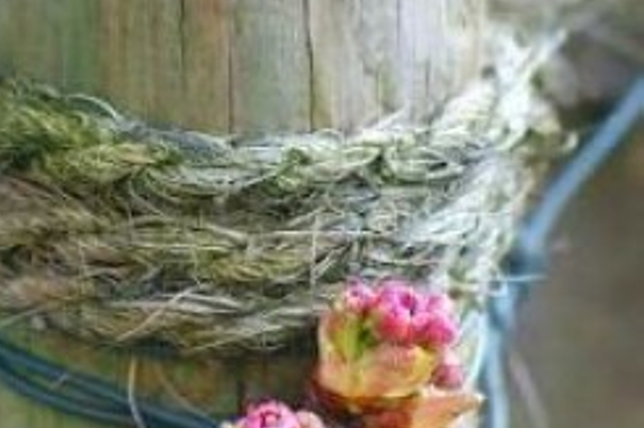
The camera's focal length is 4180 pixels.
Not the length, the width: how wide is the pink flower @ 385,345, in inches? -> 0.9 inches or so.
What's the camera's distance to the pink flower @ 385,345, in inches? -> I'd estimate 25.5 inches.
